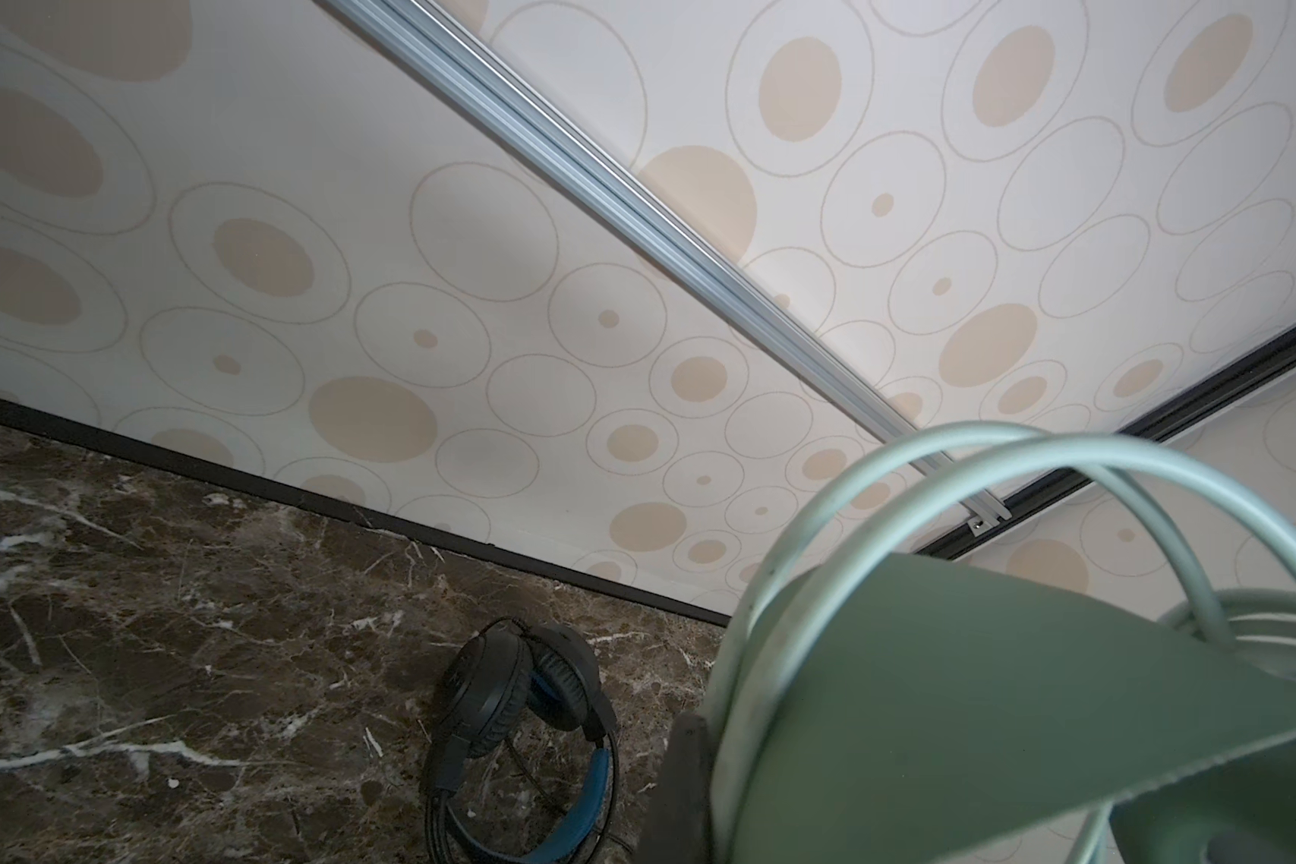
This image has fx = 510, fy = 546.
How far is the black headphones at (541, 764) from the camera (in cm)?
49.1
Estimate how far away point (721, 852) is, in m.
0.07
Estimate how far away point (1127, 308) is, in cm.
54.7
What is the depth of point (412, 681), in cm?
48.0
